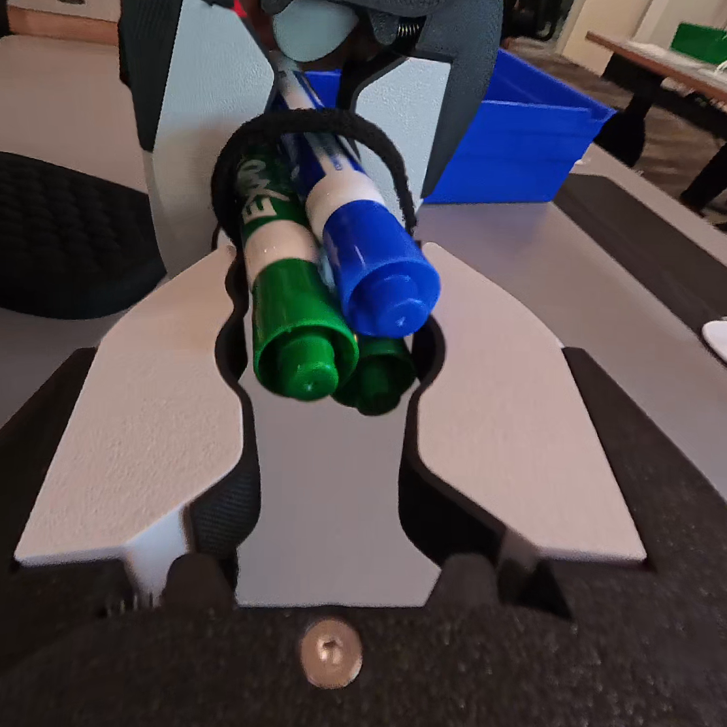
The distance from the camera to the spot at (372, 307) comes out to 9.1 centimeters.
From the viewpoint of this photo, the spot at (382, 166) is 14.9 centimeters away.
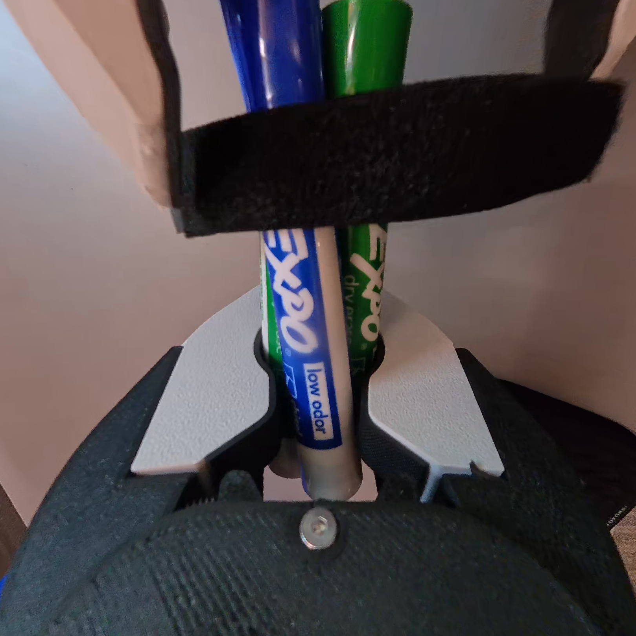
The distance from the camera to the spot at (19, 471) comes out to 30.8 centimeters.
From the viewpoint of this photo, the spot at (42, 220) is 21.8 centimeters away.
